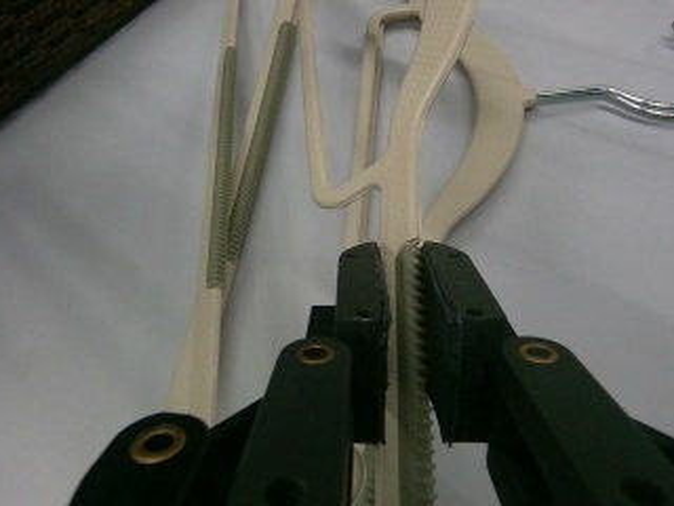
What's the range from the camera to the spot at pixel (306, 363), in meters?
0.068 m

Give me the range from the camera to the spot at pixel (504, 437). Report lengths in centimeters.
6.8 cm

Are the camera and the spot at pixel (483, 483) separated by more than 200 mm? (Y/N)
N

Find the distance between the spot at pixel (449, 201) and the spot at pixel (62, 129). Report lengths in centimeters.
23.4 cm

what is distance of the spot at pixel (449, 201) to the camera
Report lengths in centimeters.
17.6 cm

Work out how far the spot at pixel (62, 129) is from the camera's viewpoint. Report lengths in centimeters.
27.6 cm

